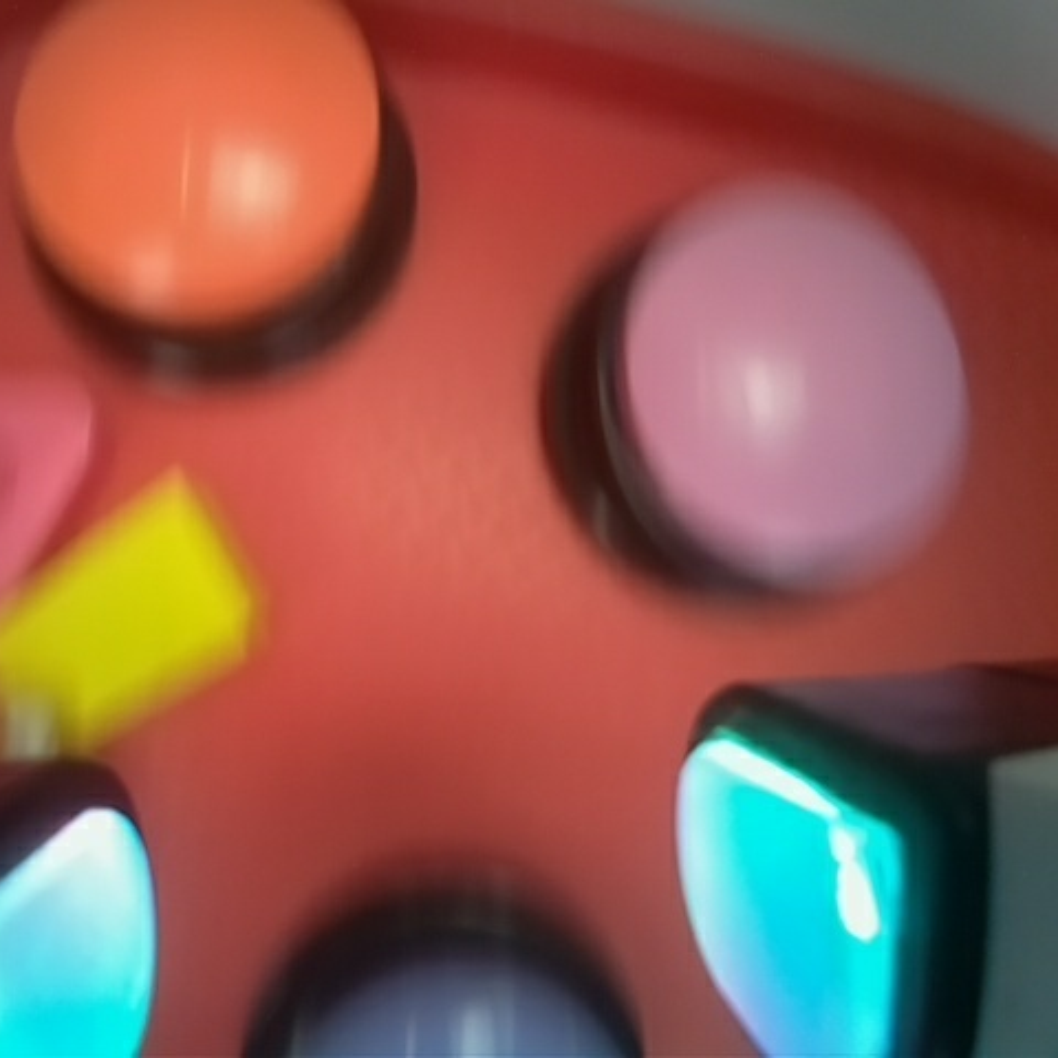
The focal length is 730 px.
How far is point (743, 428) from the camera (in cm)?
14.0
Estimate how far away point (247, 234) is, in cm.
14.0
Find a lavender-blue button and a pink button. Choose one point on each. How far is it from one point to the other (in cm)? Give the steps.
Lavender-blue button: pixel (448, 1003), depth ≈ 13.0 cm
Pink button: pixel (787, 386), depth ≈ 14.1 cm
Offset in the image plane ≈ 13.3 cm
Depth offset = 14.1 - 13.0 = 1.1 cm
Straight-line distance = sqrt(offset in the image plane^2 + depth offset^2) = sqrt(13.3^2 + 1.1^2) = 13.3 cm
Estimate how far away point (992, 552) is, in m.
0.178
